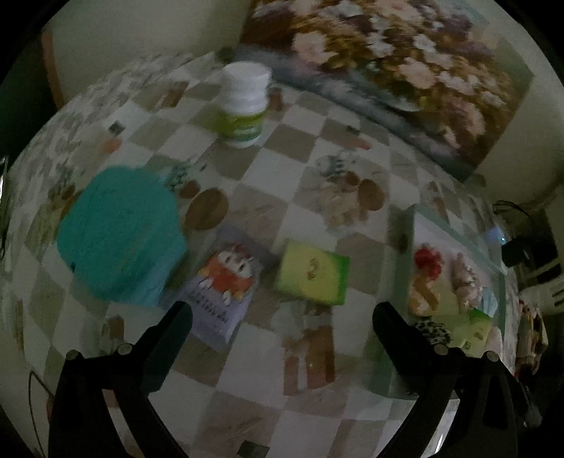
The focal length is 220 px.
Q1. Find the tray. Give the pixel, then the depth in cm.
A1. [452, 242], 26 cm

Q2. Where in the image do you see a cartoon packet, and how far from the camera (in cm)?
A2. [225, 282], 17 cm

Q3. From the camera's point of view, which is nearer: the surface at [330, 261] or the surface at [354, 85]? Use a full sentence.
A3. Measured from the camera, the closer of the surface at [330, 261] and the surface at [354, 85] is the surface at [330, 261].

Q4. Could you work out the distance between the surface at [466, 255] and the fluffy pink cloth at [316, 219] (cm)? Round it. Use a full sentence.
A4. I can't tell, because I don't see any fluffy pink cloth.

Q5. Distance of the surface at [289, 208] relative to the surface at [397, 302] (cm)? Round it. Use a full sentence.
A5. The vector from the surface at [397, 302] to the surface at [289, 208] has a length of 16 cm.

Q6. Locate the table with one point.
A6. [246, 380]

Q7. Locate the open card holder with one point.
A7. This photo doesn't show any open card holder.

